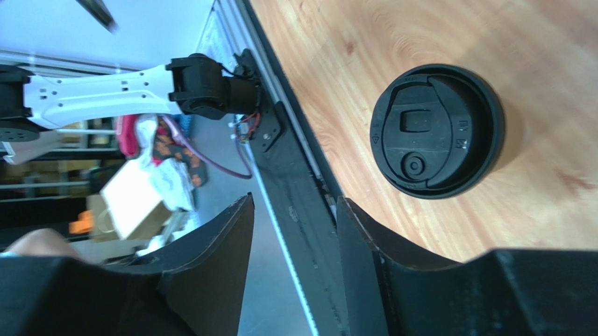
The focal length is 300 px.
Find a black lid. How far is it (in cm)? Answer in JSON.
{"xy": [437, 129], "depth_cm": 18.5}
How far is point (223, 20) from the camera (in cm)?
65.7
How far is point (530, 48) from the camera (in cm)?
23.2
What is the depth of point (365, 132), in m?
0.364
